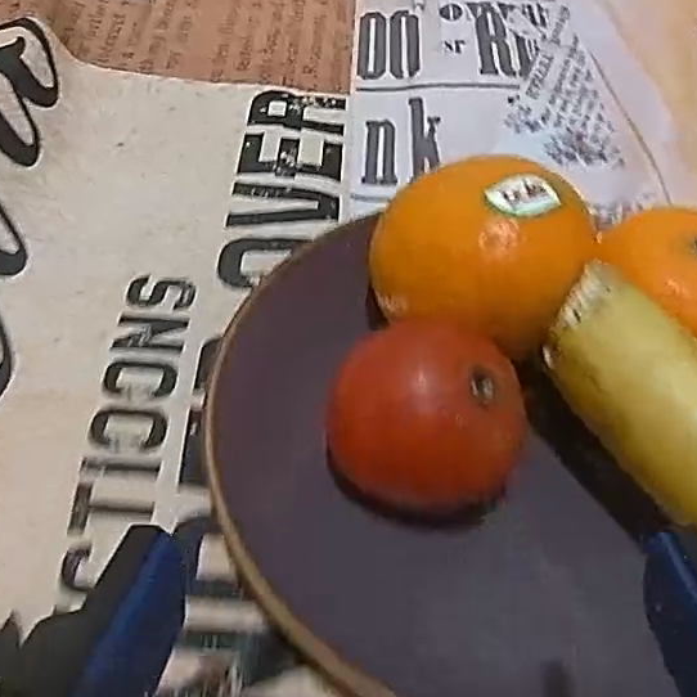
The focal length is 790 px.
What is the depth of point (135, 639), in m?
0.090
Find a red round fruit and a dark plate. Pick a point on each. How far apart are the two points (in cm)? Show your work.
Red round fruit: at (427, 405), depth ≈ 18.3 cm
Dark plate: at (498, 632), depth ≈ 18.7 cm
Difference in the image plane ≈ 6.1 cm
Depth difference = 18.7 − 18.3 = 0.4 cm
Distance = √(difference in the image plane² + depth difference²) = √(6.1² + 0.4²) = 6.1 cm
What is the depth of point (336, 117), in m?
0.334
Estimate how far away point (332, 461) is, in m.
0.211
